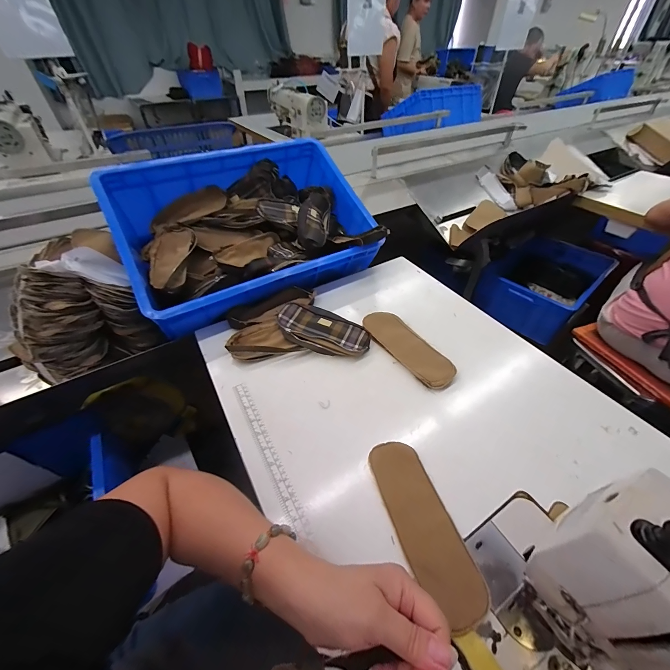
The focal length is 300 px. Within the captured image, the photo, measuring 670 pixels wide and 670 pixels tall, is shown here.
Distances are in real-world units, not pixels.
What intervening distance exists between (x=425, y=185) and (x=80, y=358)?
1.154m

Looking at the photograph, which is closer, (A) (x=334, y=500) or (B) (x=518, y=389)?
(A) (x=334, y=500)

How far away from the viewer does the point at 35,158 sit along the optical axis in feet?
3.904

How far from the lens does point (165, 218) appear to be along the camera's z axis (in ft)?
2.278

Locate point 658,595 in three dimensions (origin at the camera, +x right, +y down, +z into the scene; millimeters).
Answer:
(161, 130, 147)

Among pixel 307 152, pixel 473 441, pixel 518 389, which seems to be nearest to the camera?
pixel 473 441

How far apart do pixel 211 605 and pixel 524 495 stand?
0.425 m

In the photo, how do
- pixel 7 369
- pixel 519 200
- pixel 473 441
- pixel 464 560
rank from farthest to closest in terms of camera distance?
pixel 519 200, pixel 7 369, pixel 473 441, pixel 464 560

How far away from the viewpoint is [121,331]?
20.87 inches

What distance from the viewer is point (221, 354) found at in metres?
0.538

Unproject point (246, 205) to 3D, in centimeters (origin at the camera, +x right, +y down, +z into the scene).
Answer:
(-22.1, -32.1, 73.4)

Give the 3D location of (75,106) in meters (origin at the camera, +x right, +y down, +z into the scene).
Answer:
(-0.986, -0.867, 1.120)

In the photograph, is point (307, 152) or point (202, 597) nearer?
point (202, 597)

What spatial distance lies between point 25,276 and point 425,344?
26.86 inches

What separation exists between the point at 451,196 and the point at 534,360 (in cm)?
86.4

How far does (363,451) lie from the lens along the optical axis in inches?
16.29

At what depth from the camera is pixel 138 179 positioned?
0.621 m

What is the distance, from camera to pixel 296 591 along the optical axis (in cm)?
23.5

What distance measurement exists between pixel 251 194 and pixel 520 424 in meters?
0.744

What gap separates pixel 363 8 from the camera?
137.2cm

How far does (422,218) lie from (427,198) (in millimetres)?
76

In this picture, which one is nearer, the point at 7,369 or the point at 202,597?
the point at 202,597

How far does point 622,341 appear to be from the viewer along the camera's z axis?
2.757ft
